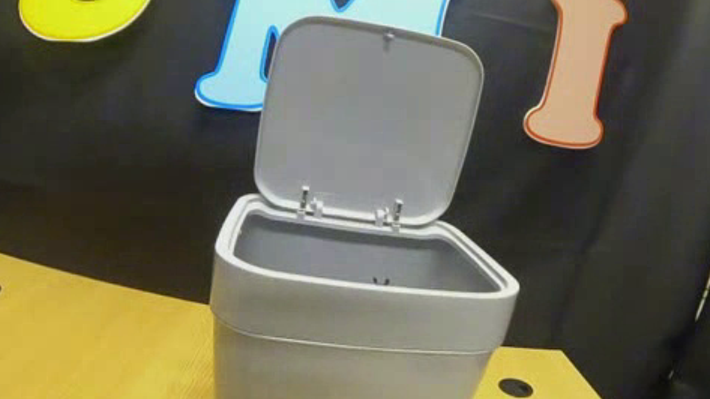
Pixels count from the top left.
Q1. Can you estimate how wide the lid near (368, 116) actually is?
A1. 184 millimetres

